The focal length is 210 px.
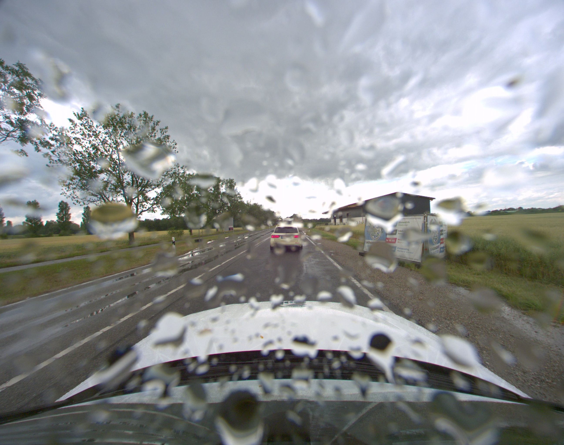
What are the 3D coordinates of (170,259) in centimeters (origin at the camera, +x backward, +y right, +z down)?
(-1052, -574, 187)

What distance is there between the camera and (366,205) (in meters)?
69.3

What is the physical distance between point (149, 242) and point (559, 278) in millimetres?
28688

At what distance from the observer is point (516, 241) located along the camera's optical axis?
689cm

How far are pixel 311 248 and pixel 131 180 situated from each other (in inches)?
845

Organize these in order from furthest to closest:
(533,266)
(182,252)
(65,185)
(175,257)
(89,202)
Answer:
(89,202) > (65,185) > (182,252) > (175,257) > (533,266)

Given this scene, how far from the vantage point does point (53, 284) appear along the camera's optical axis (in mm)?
6525

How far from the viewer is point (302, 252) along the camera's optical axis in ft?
36.2

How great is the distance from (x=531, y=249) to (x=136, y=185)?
1206 inches

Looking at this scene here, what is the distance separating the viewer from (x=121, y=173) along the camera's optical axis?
1887cm

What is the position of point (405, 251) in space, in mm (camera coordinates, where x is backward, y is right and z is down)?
(-8213, 4668, 1148)

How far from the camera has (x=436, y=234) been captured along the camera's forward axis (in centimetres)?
794

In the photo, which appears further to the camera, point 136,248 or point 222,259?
point 136,248

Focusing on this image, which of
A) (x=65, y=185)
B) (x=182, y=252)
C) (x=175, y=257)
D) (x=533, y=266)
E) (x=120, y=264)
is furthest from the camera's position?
(x=65, y=185)

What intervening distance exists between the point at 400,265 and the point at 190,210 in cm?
3491

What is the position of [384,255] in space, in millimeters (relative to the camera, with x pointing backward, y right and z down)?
(-9326, 4364, 1493)

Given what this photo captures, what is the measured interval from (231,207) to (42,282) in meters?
49.5

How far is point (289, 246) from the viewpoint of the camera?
11.0m

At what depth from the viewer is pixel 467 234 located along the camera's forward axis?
33.6ft

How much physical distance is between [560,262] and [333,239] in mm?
14742

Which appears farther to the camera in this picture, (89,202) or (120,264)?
(89,202)

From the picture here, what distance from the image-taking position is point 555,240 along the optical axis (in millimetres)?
6272

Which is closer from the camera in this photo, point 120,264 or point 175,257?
point 120,264
